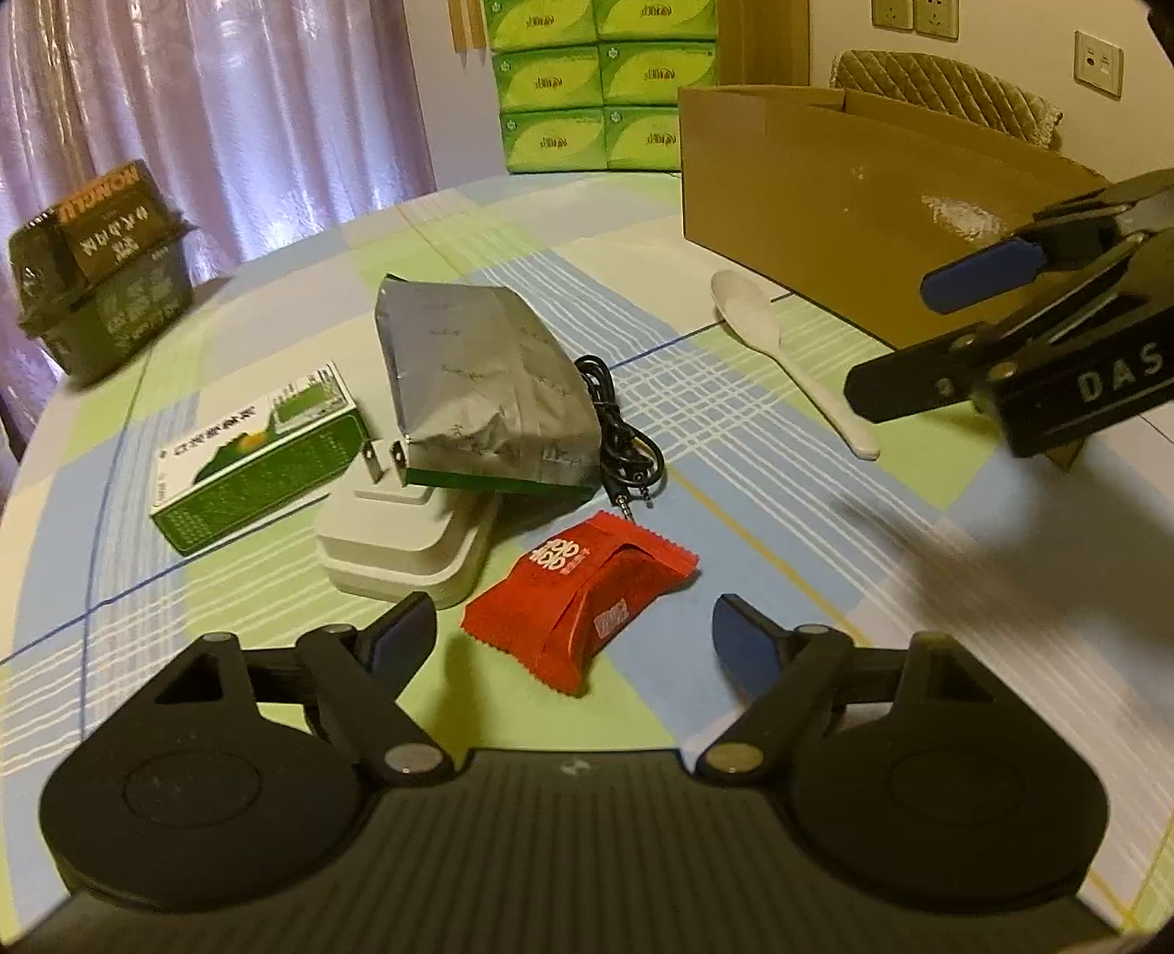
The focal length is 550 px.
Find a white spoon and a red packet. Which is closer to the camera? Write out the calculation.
White spoon: pixel (739, 299), depth ≈ 30.9 cm
Red packet: pixel (593, 577), depth ≈ 16.6 cm
Compare the depths: 16.6 < 30.9
Answer: red packet
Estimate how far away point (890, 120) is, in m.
0.360
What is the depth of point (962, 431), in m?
0.225
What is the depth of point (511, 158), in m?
0.596
